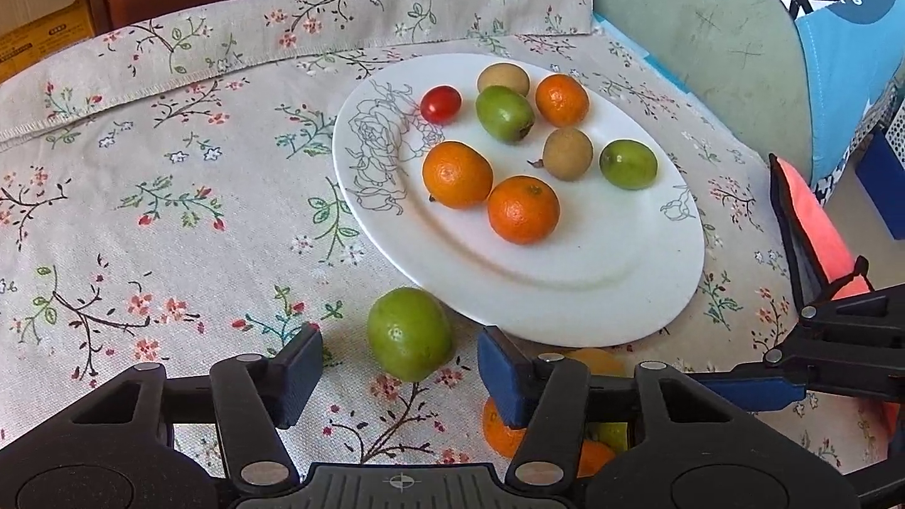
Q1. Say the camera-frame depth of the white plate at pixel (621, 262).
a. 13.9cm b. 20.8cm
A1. b

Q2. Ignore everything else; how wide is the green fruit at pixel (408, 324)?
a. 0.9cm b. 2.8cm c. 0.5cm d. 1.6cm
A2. b

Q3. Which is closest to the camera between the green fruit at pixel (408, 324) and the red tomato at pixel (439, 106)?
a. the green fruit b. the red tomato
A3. a

